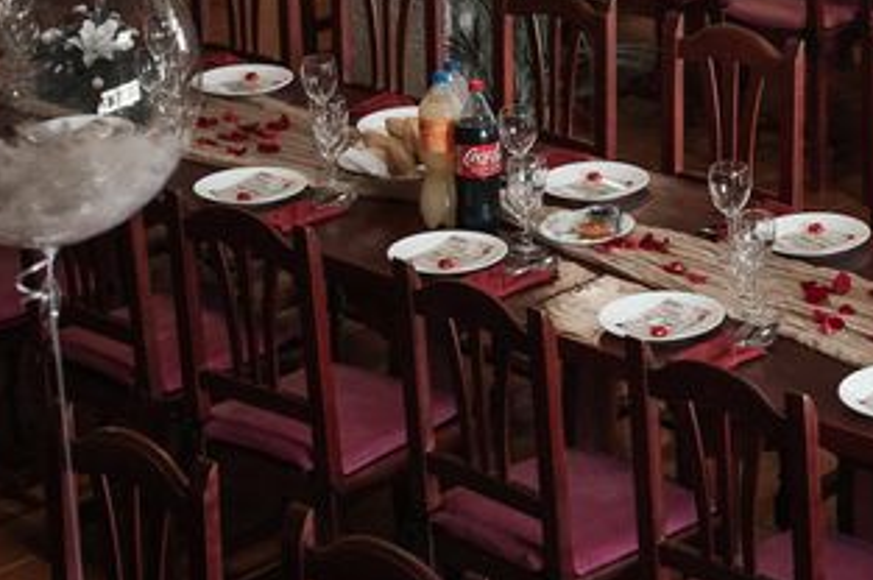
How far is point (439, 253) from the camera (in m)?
5.45
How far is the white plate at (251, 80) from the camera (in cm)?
664.8
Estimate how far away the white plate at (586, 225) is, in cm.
554.3
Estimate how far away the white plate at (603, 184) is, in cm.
582.8
